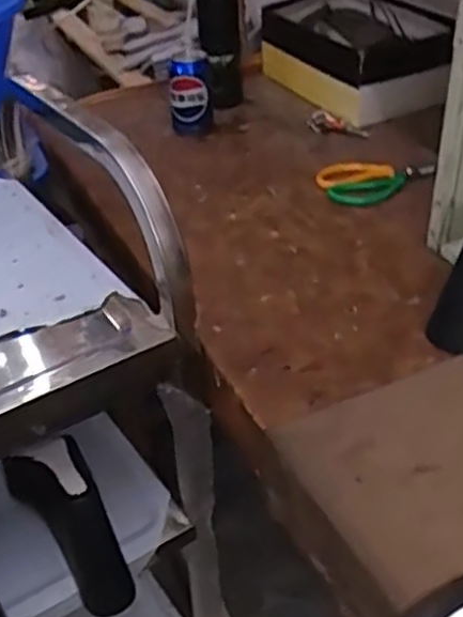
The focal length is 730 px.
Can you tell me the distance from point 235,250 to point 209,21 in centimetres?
48.6

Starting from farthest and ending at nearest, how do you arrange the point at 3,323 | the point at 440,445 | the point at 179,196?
the point at 179,196 → the point at 3,323 → the point at 440,445

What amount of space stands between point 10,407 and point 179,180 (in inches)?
18.39

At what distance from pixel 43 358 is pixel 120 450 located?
0.268m

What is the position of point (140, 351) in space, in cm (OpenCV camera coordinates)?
(-8.1, 3.8, 64.4)

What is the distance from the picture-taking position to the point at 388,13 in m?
1.166

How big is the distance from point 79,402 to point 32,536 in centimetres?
25.8

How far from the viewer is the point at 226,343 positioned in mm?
707

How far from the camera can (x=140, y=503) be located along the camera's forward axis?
2.784 ft

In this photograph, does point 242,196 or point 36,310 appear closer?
point 36,310

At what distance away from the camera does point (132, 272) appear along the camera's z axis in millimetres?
1080

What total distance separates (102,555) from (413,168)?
60.7 centimetres

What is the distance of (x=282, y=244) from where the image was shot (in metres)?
0.848

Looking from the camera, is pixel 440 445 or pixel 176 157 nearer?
pixel 440 445

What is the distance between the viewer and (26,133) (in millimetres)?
886

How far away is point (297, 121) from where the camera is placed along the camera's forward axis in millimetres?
1114

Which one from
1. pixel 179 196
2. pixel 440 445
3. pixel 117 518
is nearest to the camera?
pixel 440 445

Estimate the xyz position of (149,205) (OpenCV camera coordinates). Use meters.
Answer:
(-0.073, -0.091, 0.646)

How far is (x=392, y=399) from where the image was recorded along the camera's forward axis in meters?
0.630

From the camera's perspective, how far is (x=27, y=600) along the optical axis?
0.755 m

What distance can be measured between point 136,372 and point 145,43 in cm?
99.5

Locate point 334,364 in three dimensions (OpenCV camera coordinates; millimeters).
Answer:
(93, 50, 667)

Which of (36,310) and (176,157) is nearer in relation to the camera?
(36,310)
